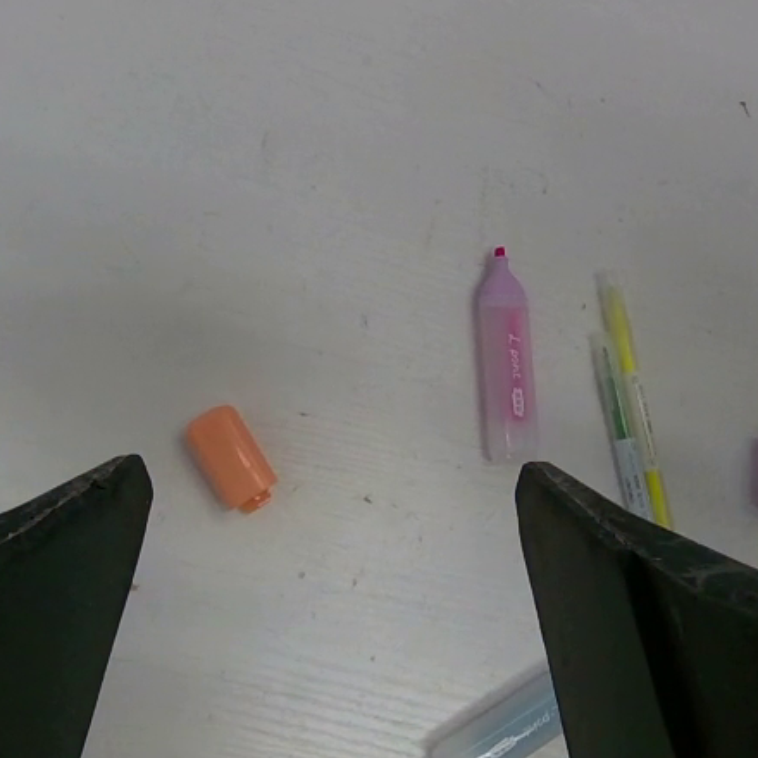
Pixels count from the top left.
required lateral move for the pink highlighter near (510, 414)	Right
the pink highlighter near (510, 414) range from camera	0.31 m
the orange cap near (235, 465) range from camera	0.28 m
